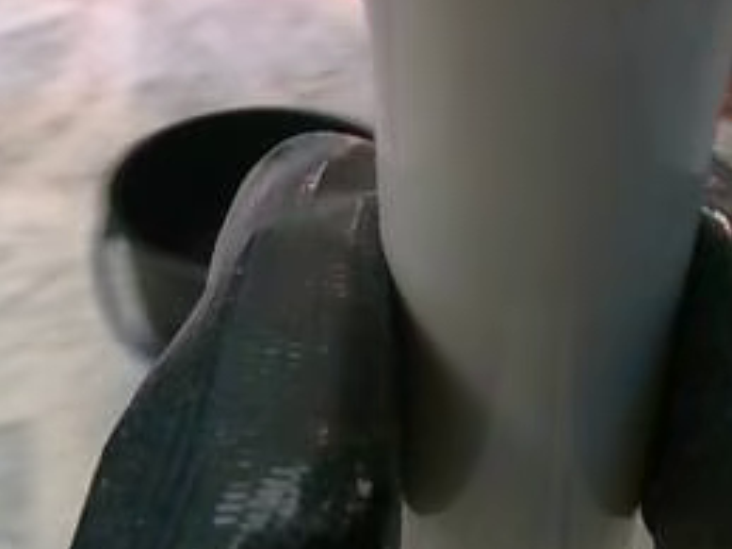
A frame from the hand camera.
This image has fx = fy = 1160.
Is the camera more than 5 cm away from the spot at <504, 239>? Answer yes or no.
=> Yes.
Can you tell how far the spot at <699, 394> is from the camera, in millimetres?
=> 76 mm.
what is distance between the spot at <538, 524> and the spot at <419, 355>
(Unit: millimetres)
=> 18 mm.
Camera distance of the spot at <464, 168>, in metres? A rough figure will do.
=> 0.06 m.
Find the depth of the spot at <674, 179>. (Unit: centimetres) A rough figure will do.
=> 7 cm.
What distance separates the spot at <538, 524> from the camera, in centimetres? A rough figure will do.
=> 9 cm.
